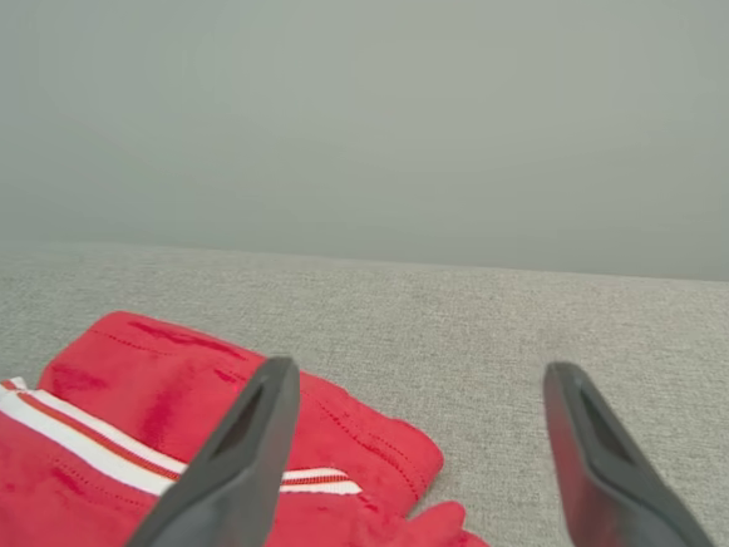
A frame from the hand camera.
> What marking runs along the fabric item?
White stripes with a thin reddish line
> What's the camera depth reading for pixel (555, 326)? Answer in a sentence.
It's 0.324 metres away.
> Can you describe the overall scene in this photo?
A red piece of fabric with white stripes lies crumpled on a grey, finely textured surface, with a plain pale wall behind it. Two grey gripper fingers reach into the view from the bottom edge.
> Depth estimate for the plain pale wall near (413, 60), please. Tell me briefly.
0.556 metres or so.
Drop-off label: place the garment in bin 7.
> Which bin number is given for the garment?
The garment should go in bin 7.
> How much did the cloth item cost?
The photo can't show its price.
